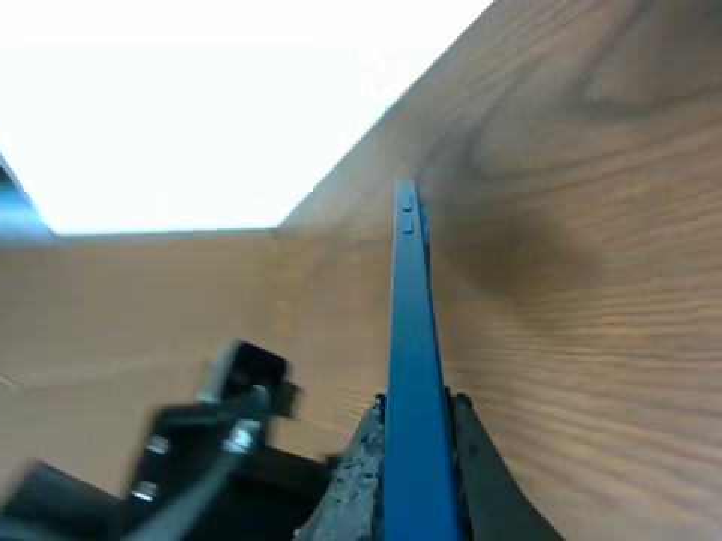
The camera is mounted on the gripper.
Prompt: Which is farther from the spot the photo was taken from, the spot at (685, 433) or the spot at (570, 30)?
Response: spot at (570, 30)

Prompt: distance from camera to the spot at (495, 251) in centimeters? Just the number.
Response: 35.7

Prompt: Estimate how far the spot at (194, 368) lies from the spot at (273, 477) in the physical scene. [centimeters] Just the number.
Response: 66.1

